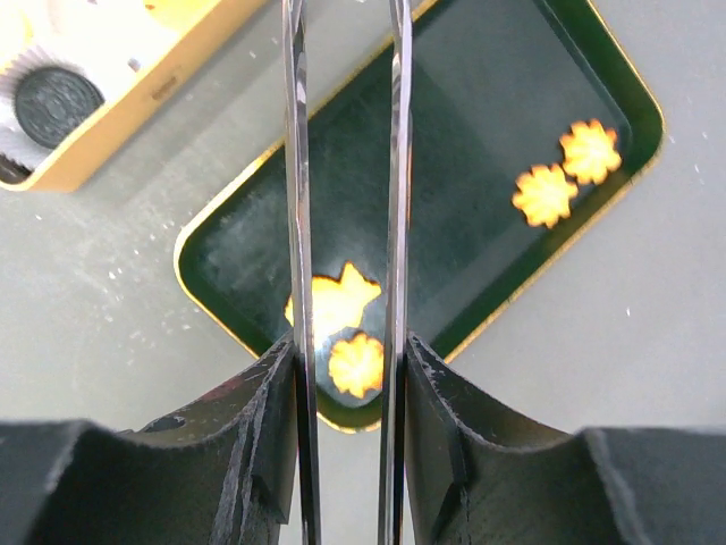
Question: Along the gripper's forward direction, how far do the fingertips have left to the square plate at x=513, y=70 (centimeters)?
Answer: 22.1 centimetres

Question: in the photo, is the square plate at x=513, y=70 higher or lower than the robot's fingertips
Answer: Higher

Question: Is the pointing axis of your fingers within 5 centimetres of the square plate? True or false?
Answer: False

